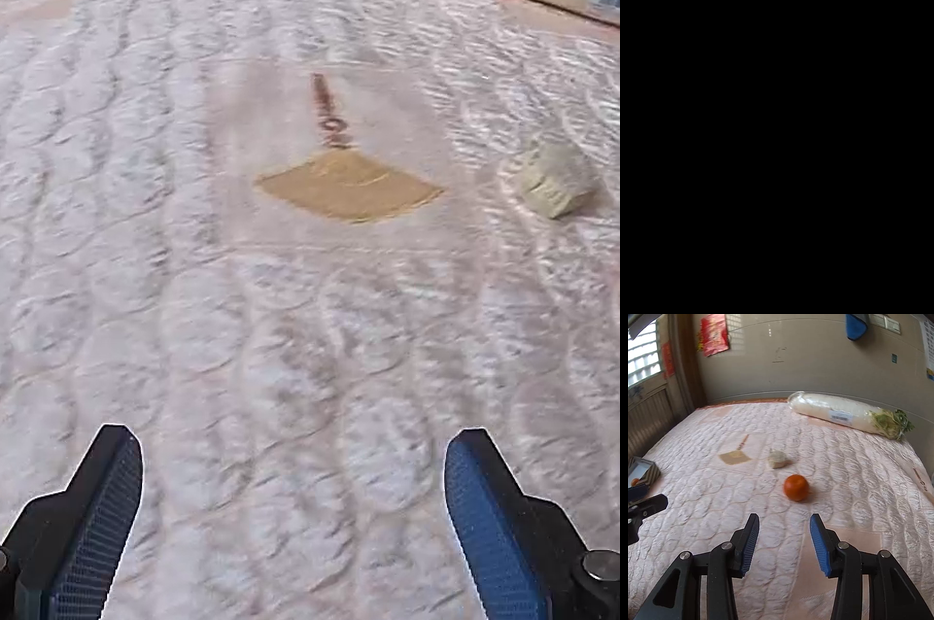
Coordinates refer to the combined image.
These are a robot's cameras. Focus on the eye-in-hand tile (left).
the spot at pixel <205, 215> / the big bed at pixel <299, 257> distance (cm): 4.2
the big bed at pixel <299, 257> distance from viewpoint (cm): 23.4
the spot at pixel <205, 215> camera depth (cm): 24.3
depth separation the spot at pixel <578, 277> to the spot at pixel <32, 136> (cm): 3.6
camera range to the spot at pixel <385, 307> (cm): 22.1
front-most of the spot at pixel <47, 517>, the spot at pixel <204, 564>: spot at pixel <47, 517>
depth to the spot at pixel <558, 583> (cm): 7.5
